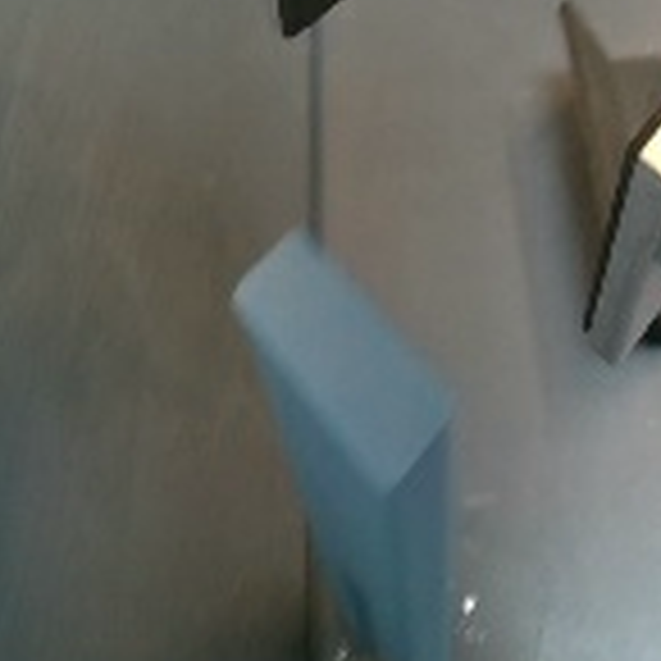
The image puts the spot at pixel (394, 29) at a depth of 365 millimeters.
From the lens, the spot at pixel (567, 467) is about 261 millimeters away.
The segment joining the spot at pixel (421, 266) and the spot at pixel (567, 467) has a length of 89 millimeters.
